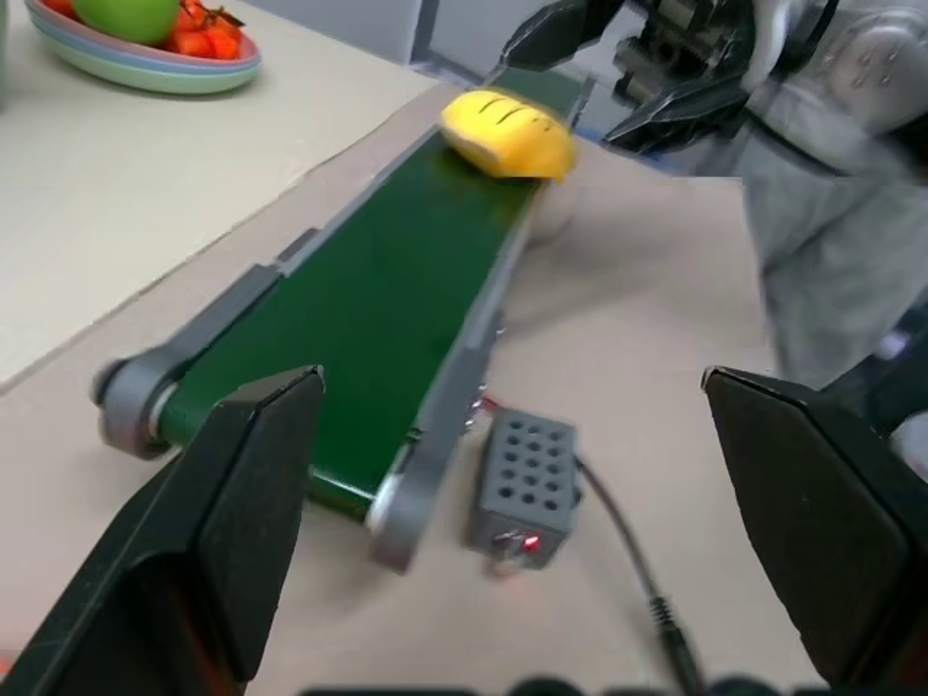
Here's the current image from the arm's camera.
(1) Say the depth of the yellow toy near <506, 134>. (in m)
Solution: About 0.319 m.
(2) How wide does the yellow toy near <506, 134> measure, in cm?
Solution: About 4.7 cm.
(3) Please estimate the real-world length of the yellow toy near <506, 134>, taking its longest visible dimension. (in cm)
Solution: About 8.4 cm.
